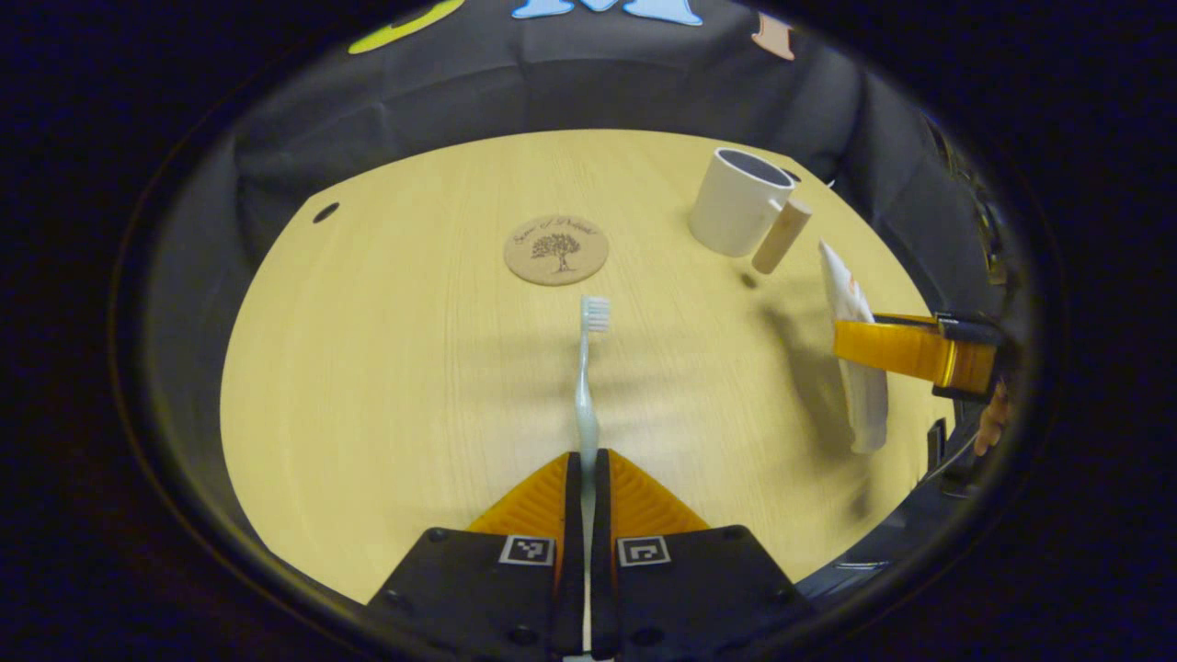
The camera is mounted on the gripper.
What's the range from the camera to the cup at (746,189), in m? Looks like 0.205 m.
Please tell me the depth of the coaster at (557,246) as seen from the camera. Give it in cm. Looks like 27.3 cm.
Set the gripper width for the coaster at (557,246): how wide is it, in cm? It measures about 10.2 cm.
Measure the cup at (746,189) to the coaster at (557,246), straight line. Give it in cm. The distance is about 19.3 cm.
